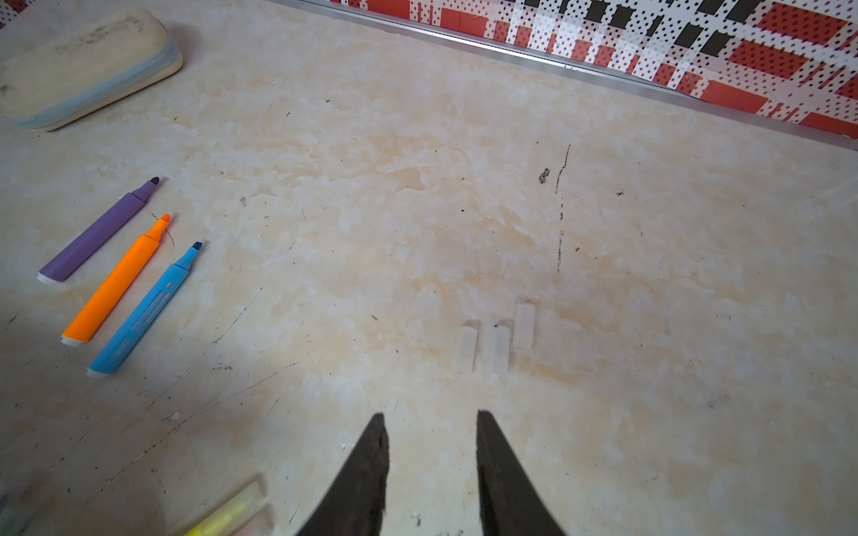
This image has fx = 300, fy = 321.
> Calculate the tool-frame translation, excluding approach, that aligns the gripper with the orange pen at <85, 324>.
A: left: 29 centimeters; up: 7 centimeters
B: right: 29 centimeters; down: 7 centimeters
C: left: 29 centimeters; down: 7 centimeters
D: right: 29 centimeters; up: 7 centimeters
C
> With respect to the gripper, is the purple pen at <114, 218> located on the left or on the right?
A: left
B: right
A
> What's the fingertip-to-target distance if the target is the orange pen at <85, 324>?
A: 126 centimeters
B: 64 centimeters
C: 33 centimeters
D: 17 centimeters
C
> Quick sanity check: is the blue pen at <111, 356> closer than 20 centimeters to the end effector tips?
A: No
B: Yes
A
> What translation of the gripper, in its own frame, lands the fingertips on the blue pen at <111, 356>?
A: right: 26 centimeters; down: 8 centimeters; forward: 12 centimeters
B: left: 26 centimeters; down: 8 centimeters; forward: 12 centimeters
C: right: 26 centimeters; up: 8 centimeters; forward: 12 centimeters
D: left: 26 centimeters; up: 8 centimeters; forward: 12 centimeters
B
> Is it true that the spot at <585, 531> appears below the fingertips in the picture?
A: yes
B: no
A
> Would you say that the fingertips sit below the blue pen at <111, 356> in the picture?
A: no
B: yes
B
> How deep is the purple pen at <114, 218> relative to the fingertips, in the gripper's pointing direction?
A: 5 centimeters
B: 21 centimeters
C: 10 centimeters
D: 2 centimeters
B
